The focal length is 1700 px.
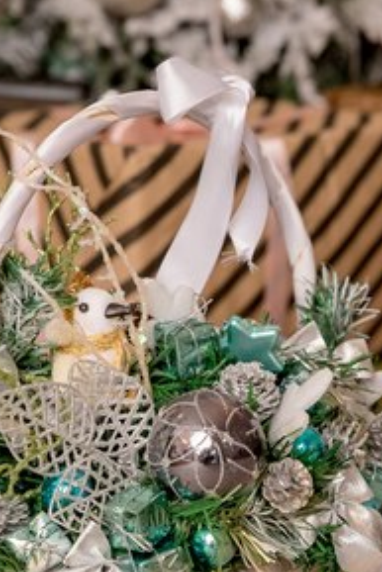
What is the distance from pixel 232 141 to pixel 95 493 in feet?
0.93

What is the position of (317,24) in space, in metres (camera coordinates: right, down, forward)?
(0.19, -0.40, 2.60)

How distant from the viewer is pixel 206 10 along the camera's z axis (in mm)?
2568

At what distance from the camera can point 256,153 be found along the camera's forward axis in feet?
4.30

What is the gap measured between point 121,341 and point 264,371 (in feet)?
0.35

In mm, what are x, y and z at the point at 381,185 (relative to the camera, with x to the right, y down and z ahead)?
(260, -138, 2323)

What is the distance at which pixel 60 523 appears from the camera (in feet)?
3.94

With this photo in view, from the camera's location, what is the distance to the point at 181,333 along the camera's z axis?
4.12 ft

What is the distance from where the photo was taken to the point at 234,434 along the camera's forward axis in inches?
46.3

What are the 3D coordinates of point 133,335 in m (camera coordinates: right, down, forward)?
(-0.04, 0.04, 1.22)

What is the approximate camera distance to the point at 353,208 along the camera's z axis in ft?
7.49

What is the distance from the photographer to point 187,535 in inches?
47.0

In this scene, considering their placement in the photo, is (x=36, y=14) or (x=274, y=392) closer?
(x=274, y=392)

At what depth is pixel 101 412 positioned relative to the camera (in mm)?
1198

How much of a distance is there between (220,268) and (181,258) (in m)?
0.81

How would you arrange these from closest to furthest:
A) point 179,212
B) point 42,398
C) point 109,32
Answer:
point 42,398, point 179,212, point 109,32

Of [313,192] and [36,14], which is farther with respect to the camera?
[36,14]

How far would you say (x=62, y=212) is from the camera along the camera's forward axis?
2.12 m

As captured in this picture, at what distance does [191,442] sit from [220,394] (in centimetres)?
5

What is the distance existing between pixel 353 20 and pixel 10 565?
164cm

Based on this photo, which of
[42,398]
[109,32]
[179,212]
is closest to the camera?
[42,398]

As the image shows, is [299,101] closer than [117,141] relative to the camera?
No

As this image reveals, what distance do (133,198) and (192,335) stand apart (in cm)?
79
